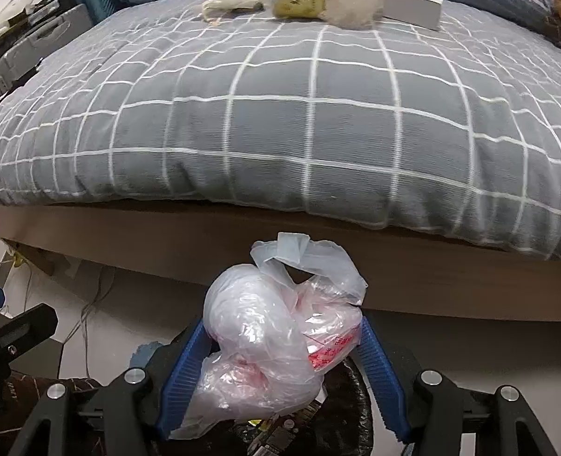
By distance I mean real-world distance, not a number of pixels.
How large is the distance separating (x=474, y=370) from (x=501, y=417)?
2.003ft

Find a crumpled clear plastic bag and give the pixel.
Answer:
(265, 337)

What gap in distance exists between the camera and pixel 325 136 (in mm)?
152

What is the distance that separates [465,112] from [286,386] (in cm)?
17.7

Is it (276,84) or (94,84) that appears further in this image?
(94,84)

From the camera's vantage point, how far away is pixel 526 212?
0.136m

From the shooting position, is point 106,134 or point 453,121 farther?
point 106,134

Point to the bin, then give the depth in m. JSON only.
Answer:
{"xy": [353, 434], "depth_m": 0.259}

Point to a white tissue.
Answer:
[232, 2]

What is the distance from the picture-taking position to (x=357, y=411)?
0.273 meters

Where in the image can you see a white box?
[411, 7]

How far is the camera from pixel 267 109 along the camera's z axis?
158 millimetres

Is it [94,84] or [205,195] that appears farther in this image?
[94,84]

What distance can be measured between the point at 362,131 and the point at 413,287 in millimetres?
187

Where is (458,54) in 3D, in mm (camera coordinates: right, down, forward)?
(159, -161, 188)

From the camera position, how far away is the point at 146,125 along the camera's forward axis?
177mm

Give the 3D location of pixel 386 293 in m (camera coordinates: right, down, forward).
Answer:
(0.114, 0.069, 0.288)

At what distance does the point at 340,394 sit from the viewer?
0.323 m

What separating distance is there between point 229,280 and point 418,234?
0.535ft

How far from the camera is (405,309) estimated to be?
0.318 meters

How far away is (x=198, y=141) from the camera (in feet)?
0.556
